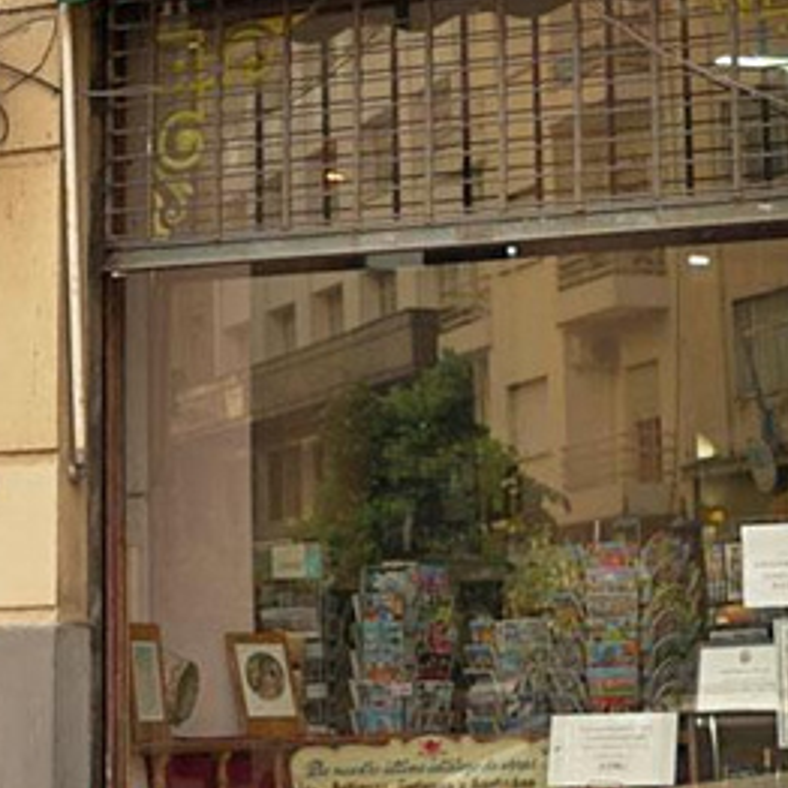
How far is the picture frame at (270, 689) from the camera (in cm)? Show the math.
Edges: (257, 630), (274, 734)
Actual size ≈ 37.2 cm
Size in pixels = sqrt((274 - 257)^2 + (734 - 630)^2) = 105 px
Focal length ≈ 2380 px
Depth = focal length * actual size / size in pixels = 2380 * 37.2 / 105 = 843.2 cm
